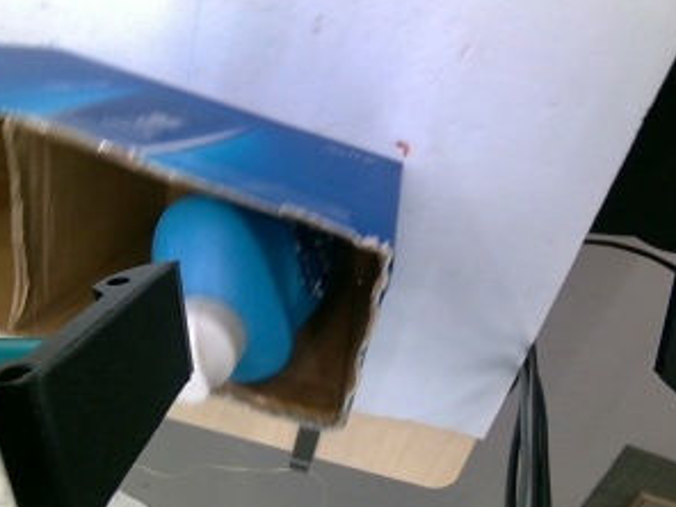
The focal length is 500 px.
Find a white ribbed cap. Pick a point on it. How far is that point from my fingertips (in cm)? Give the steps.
Where the fingertips would meet: pixel (421, 300), depth ≈ 11.4 cm
White ribbed cap: pixel (215, 330), depth ≈ 17.5 cm
Forward = object depth - fingertip depth = 17.5 - 11.4 = 6.1 cm
Right of the fingertips ≈ -6.7 cm
Down from the fingertips ≈ 1.5 cm
Distance = √(forward² + right² + down²) = √(6.1² + (-6.7)² + 1.5²) = 9.2 cm
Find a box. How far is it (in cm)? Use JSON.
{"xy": [51, 147], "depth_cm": 20.6}
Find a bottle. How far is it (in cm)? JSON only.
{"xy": [252, 298], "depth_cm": 19.3}
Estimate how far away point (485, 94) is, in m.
0.322
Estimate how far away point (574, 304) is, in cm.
105.8
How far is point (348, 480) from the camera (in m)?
1.333
